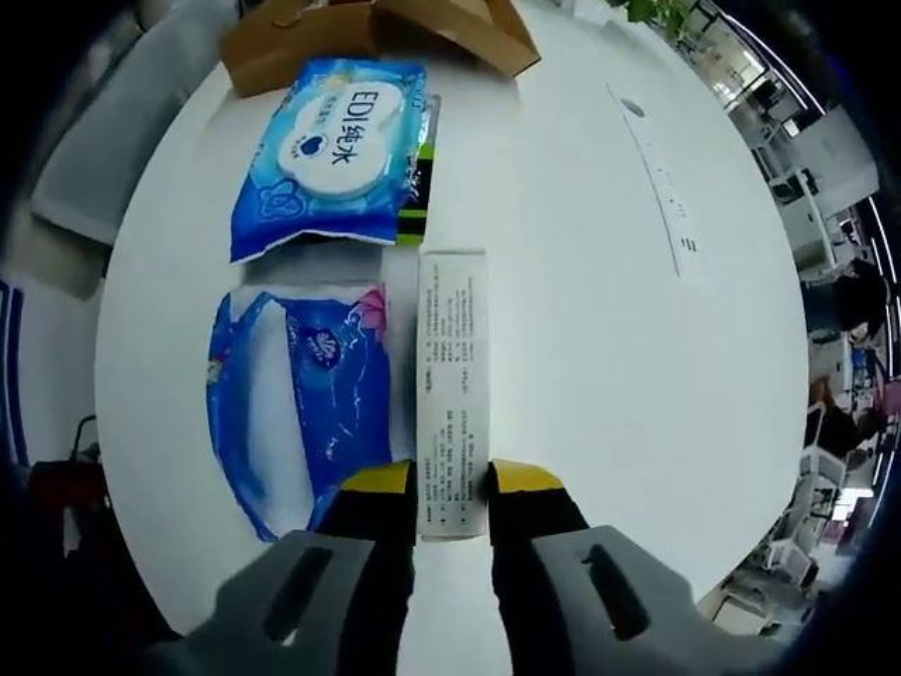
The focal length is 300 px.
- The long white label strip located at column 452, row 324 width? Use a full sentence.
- Width-wise, the long white label strip located at column 452, row 324 comes in at 2.7 centimeters.
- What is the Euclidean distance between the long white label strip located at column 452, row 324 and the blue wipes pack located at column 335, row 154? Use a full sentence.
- The straight-line distance between the long white label strip located at column 452, row 324 and the blue wipes pack located at column 335, row 154 is 12.5 centimeters.
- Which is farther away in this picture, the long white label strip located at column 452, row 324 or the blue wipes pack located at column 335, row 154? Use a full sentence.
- Between the blue wipes pack located at column 335, row 154 and the long white label strip located at column 452, row 324, the one that lies farther from the camera is the blue wipes pack.
